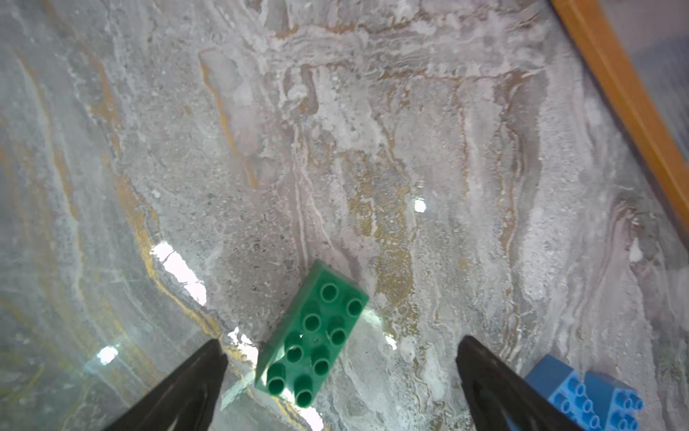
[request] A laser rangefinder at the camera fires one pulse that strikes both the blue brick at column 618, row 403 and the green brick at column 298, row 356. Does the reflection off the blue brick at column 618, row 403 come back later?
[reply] Yes.
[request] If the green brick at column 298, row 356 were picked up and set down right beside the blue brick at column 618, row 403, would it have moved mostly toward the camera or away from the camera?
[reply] Away from the camera.
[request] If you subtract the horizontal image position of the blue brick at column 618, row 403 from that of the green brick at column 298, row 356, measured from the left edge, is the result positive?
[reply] No.
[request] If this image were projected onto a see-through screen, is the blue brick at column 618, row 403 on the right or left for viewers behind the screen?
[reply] Left.
